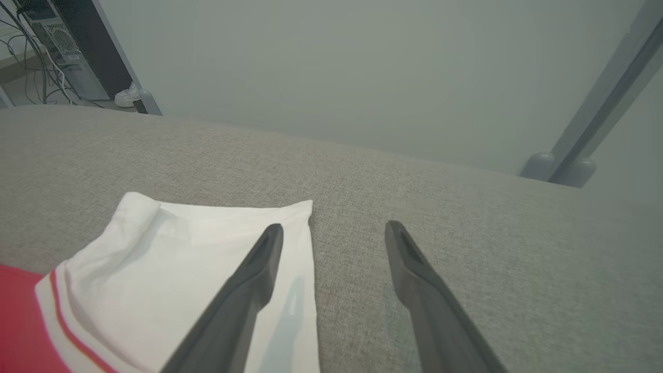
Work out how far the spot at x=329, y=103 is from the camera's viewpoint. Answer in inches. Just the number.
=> 20.4
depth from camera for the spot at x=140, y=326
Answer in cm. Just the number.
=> 12.5
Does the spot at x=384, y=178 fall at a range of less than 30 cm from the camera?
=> Yes.
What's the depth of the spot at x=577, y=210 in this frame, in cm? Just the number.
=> 20.1
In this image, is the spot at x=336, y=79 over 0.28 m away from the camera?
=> Yes.
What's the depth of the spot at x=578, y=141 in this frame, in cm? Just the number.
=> 40.7
